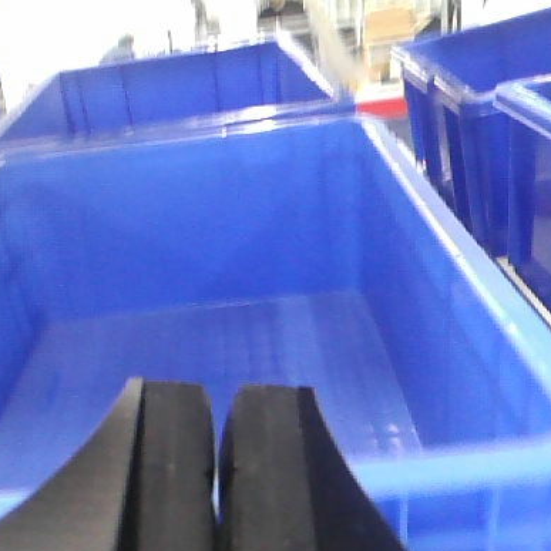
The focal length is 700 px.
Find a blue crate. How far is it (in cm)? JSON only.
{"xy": [201, 90], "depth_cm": 106.3}
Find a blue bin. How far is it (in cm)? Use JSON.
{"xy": [289, 254], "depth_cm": 60.9}
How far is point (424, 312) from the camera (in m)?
0.395
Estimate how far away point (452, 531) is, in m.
0.213
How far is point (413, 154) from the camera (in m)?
0.970
